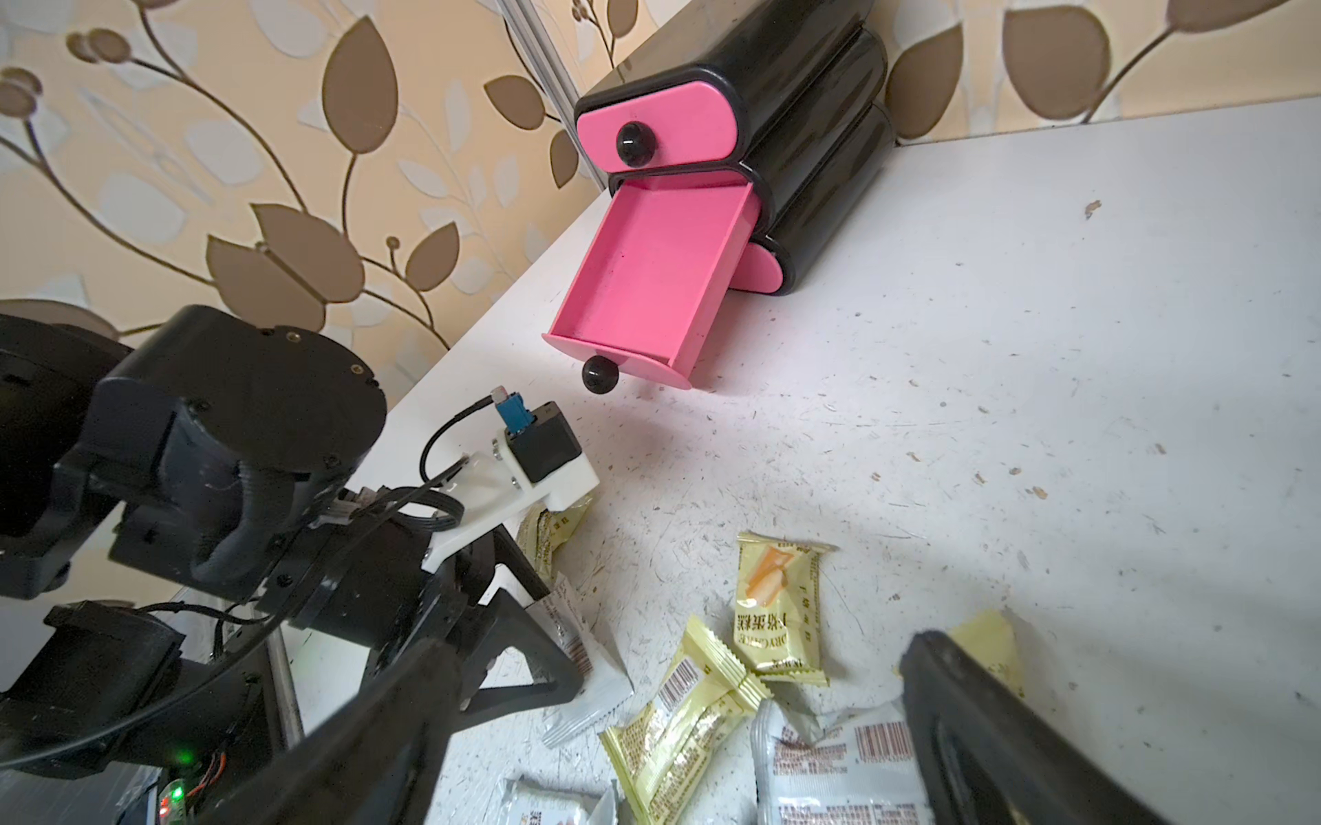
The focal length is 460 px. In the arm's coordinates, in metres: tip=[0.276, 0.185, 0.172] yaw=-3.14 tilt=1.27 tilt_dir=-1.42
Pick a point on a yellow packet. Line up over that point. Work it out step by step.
Yellow packet: pixel (777, 597)
Where the gripper would land: (822, 782)
Gap right in the image ~ -0.007 m
Gap up in the image ~ 0.072 m
Image right, in the arm's axes = (cos(yaw), sin(yaw)) = (cos(-3.14), sin(-3.14)) = (-1.000, -0.002)
Image up, in the arm's axes = (-sin(yaw), cos(yaw)) = (0.002, -1.000)
Move = gap right * image right + gap up * image up = -0.007 * (-1.000, -0.002) + 0.072 * (0.002, -1.000) = (0.007, -0.072) m
Goal = tip + move = (0.276, 0.185) + (0.007, -0.072) = (0.283, 0.113) m
Distance to move = sqrt(0.007**2 + (-0.072)**2) = 0.072 m
Already lined up (within 0.02 m)? 0.072 >= 0.02, so no
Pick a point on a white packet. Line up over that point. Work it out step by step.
White packet: pixel (607, 685)
Where the gripper would land: (822, 782)
Gap right in the image ~ -0.115 m
Gap up in the image ~ 0.048 m
Image right, in the arm's axes = (cos(yaw), sin(yaw)) = (cos(-3.14), sin(-3.14)) = (-1.000, -0.002)
Image up, in the arm's axes = (-sin(yaw), cos(yaw)) = (0.002, -1.000)
Move = gap right * image right + gap up * image up = -0.115 * (-1.000, -0.002) + 0.048 * (0.002, -1.000) = (0.115, -0.048) m
Goal = tip + move = (0.276, 0.185) + (0.115, -0.048) = (0.391, 0.137) m
Distance to move = sqrt(0.115**2 + (-0.048)**2) = 0.125 m
Already lined up (within 0.02 m)? 0.125 >= 0.02, so no
